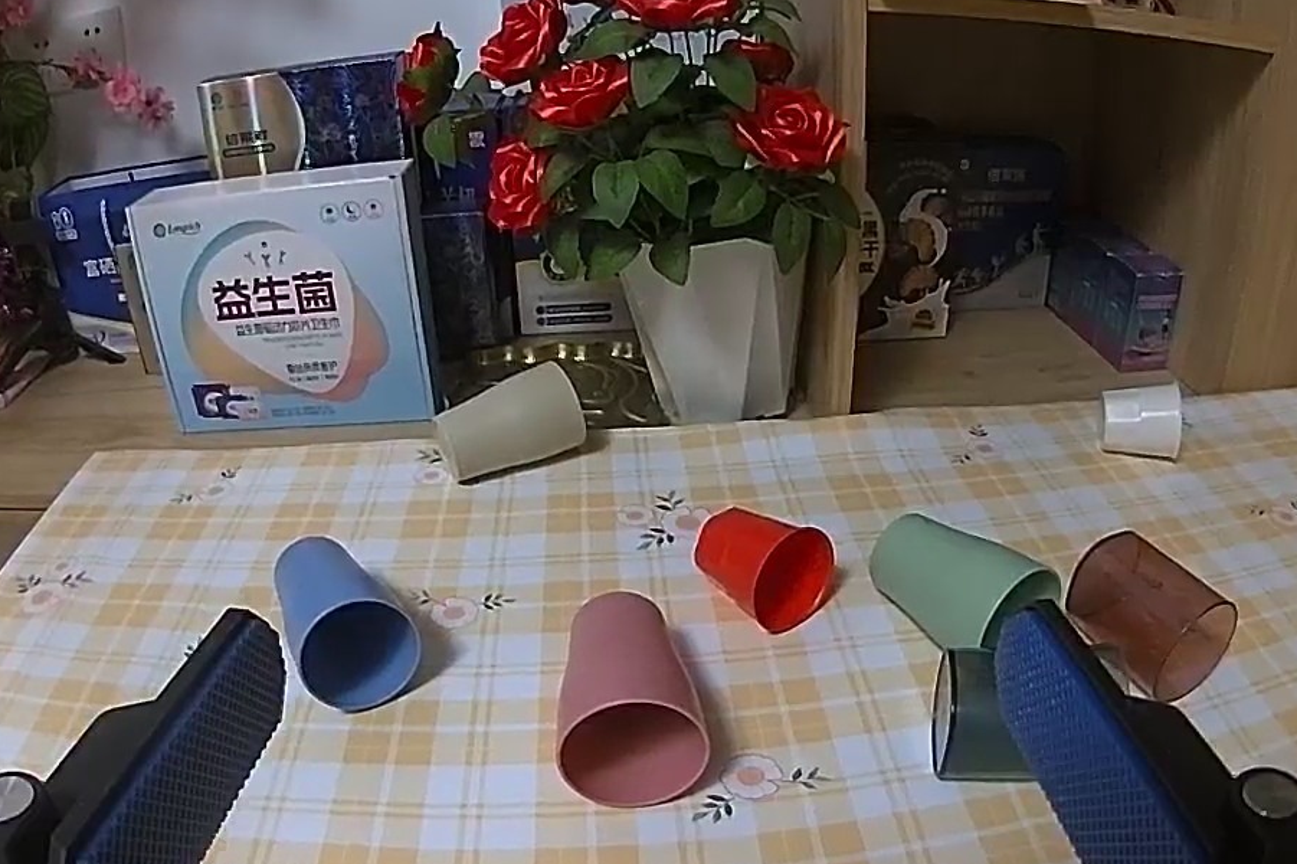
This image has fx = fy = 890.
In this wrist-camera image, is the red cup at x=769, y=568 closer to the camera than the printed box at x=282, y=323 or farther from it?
closer
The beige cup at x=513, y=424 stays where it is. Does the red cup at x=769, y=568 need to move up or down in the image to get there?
up
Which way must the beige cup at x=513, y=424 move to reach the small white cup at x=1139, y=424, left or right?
right
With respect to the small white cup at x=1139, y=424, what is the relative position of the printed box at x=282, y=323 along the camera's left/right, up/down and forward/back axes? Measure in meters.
left 0.724m / up 0.084m / forward 0.131m
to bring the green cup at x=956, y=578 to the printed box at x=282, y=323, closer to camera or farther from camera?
farther
